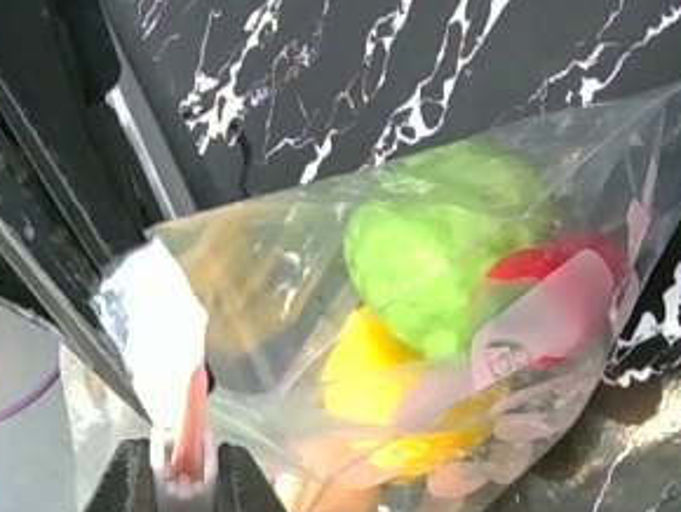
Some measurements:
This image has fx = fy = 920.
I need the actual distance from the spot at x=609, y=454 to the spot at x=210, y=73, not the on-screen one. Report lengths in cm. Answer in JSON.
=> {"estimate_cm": 35.2}
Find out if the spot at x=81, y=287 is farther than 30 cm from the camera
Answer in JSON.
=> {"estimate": false}
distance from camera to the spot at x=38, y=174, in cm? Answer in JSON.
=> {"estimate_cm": 13.6}
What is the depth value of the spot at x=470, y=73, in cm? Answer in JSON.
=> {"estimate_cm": 43.3}
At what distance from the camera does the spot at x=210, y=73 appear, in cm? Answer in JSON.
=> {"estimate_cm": 59.1}
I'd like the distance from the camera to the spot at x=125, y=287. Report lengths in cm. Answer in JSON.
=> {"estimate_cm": 13.7}
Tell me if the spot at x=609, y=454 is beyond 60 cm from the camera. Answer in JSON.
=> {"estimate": false}
